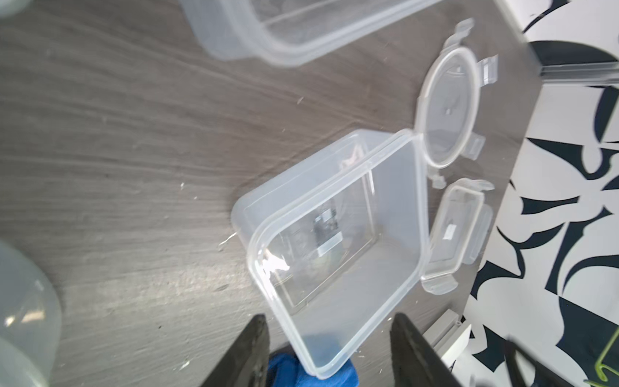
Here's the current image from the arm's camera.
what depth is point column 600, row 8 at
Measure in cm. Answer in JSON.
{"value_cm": 35}
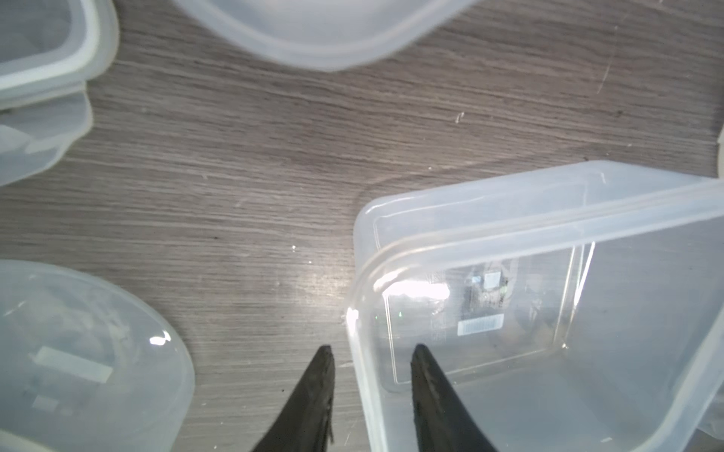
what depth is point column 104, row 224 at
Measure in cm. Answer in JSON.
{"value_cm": 12}
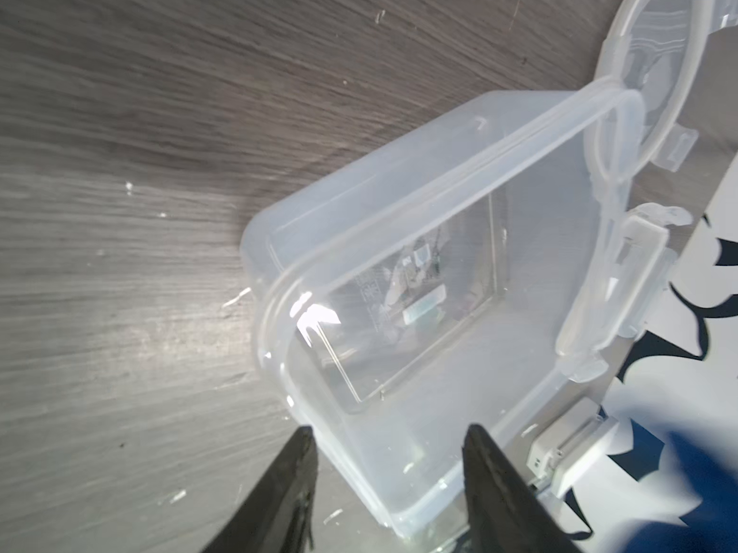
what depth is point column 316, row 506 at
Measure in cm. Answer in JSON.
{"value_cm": 25}
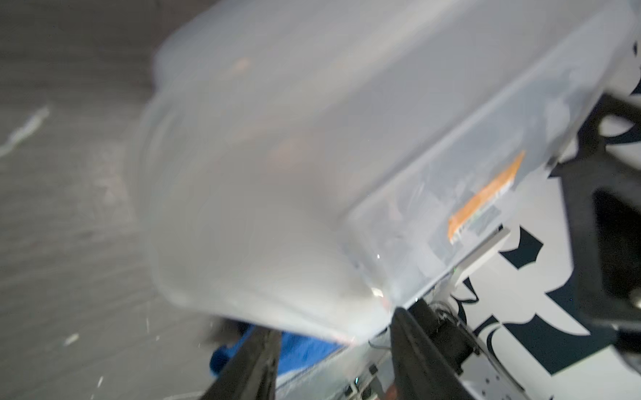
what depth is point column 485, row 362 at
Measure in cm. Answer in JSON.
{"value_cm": 41}
